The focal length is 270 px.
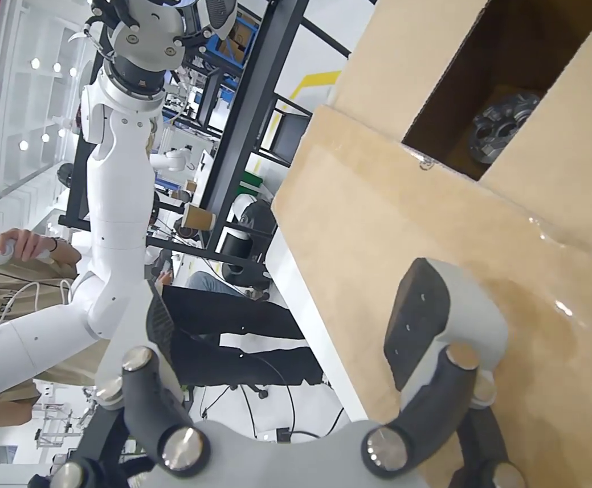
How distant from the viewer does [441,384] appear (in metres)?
0.067

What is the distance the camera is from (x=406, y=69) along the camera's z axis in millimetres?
176

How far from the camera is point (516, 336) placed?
92 mm

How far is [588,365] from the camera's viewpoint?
0.243 feet

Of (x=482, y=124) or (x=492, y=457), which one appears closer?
(x=492, y=457)

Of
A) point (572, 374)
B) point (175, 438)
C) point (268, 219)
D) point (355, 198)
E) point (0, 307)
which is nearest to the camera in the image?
point (175, 438)

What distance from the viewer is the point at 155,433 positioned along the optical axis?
0.199 feet

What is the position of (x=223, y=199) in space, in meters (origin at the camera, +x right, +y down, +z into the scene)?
(-0.185, -0.106, 0.687)

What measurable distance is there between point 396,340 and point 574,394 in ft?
0.181

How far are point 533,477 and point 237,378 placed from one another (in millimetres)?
941

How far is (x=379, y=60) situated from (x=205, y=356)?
2.857 ft

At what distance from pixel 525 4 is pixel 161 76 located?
1.151 ft

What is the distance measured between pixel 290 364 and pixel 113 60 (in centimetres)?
101.8

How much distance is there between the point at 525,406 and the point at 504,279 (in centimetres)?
4.3

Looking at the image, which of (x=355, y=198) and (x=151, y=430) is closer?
(x=151, y=430)

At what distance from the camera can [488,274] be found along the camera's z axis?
0.346 ft

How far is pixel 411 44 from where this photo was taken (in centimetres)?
17.5

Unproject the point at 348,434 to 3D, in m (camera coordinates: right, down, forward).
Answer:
(0.011, 0.041, 0.058)

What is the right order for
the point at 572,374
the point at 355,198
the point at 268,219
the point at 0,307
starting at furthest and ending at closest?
the point at 268,219, the point at 0,307, the point at 355,198, the point at 572,374

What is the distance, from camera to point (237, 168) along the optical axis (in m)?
0.675

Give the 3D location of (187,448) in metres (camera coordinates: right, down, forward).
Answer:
(-0.021, 0.040, 0.052)

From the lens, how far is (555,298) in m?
0.085

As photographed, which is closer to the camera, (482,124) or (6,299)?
(482,124)
